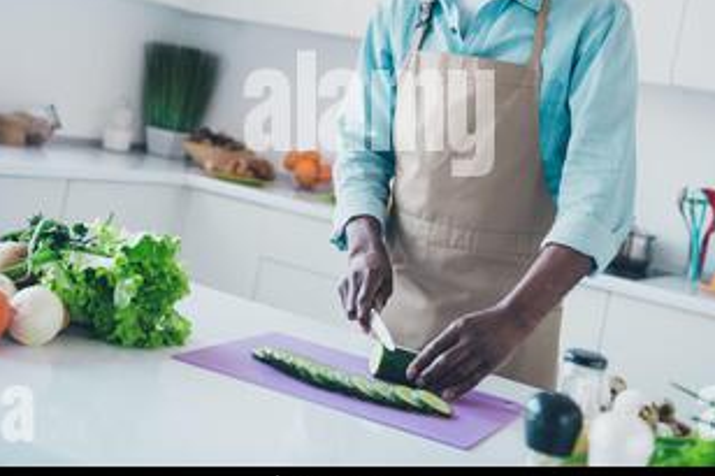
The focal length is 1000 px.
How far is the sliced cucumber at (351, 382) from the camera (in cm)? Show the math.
Edges: (252, 355), (452, 413)
Physical size ≈ 26.1 cm
Apparent size = sqrt((452 - 252)^2 + (413 - 355)^2) = 208 px
Depth = focal length * physical size / apparent size = 1000 * 26.1 / 208 = 125.5 cm
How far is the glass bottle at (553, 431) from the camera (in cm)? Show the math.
Edges: (553, 391), (553, 463)
Physical size ≈ 7.7 cm
Apparent size = 463 - 391 = 72 px
Depth = focal length * physical size / apparent size = 1000 * 7.7 / 72 = 106.9 cm
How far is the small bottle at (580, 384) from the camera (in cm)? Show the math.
Edges: (587, 349), (587, 421)
Physical size ≈ 8.6 cm
Apparent size = 421 - 349 = 72 px
Depth = focal length * physical size / apparent size = 1000 * 8.6 / 72 = 119.4 cm
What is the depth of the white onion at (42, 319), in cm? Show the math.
Edges: (38, 284), (38, 346)
Physical size ≈ 7.6 cm
Apparent size = 346 - 284 = 62 px
Depth = focal length * physical size / apparent size = 1000 * 7.6 / 62 = 122.6 cm
